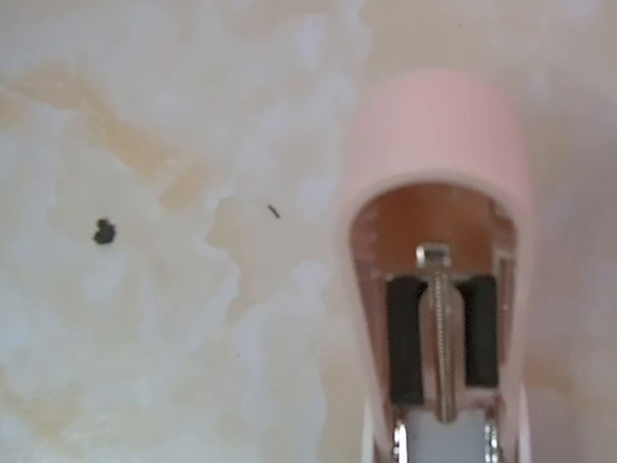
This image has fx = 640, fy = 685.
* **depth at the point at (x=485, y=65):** 14 centimetres
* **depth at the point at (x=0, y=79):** 16 centimetres
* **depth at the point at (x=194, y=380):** 14 centimetres
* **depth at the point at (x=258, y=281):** 14 centimetres
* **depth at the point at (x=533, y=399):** 12 centimetres
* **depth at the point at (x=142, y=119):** 15 centimetres
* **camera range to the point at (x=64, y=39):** 16 centimetres
